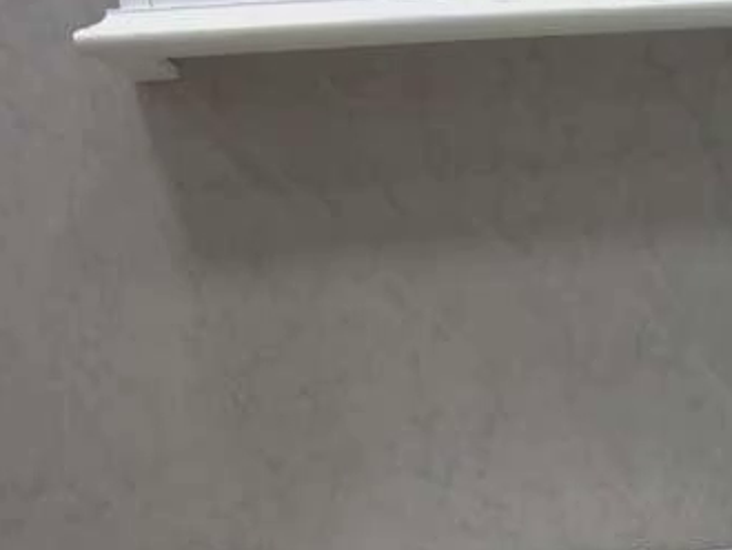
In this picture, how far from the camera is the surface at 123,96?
approx. 600 mm
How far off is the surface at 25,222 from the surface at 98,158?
approx. 68 mm
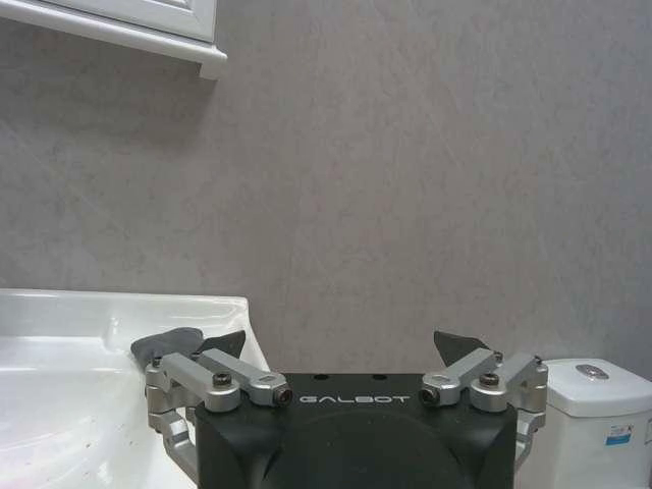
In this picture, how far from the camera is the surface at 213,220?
approx. 688 mm
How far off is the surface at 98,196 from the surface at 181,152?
approx. 146 mm
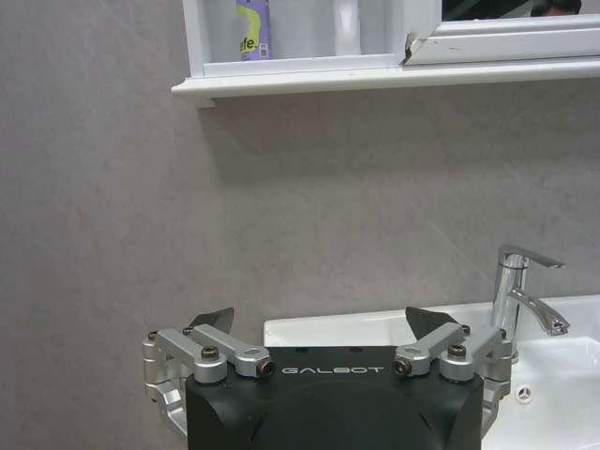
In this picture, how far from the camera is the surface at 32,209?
approx. 602 mm
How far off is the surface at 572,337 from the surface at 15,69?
approx. 1022 mm
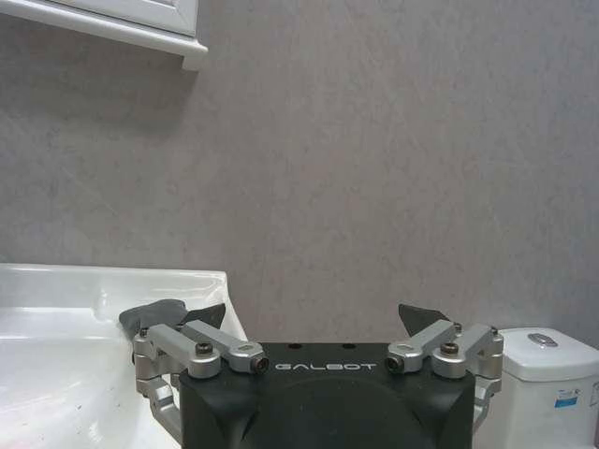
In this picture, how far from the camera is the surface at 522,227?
approx. 984 mm
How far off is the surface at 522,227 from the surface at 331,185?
approx. 587 mm
